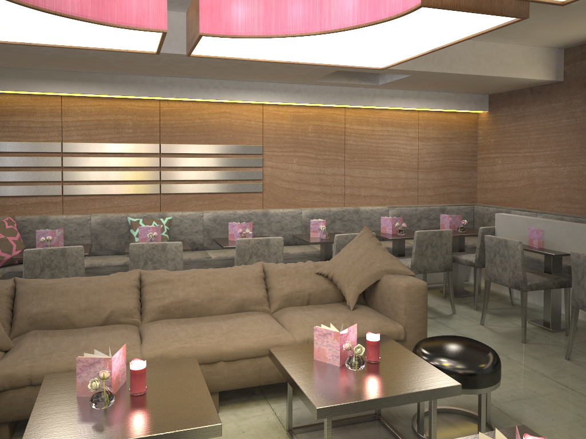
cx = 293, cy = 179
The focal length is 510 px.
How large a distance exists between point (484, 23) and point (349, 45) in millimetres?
631

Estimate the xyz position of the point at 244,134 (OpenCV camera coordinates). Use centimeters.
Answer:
(-52, -49, 538)

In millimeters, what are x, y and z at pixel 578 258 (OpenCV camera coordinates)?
(1871, 517, 3311)

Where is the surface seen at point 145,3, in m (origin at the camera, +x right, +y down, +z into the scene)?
(-0.62, -0.73, 2.11)

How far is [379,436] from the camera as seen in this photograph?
8.13ft

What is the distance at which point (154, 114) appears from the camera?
5.08 m

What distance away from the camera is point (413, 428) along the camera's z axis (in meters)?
2.52

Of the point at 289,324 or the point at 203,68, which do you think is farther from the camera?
the point at 203,68

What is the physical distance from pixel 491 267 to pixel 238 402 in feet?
7.72

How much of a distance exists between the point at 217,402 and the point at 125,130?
310 centimetres

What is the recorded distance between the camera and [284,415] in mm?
2684

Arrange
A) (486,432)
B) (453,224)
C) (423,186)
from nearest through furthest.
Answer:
(486,432), (453,224), (423,186)

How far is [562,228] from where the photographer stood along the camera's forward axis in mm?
3936

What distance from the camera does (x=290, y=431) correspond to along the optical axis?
248 cm

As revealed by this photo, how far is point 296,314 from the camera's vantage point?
312 centimetres

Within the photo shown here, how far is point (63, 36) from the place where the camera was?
2.27m

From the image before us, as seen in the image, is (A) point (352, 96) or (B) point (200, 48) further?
(A) point (352, 96)

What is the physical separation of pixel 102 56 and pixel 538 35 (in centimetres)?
377

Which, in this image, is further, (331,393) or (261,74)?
(261,74)

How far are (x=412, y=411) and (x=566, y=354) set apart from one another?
143cm

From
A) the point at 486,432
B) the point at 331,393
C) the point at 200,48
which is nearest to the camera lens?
the point at 486,432

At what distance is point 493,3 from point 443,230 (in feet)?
9.32

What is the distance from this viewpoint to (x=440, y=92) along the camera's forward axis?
5.92 m
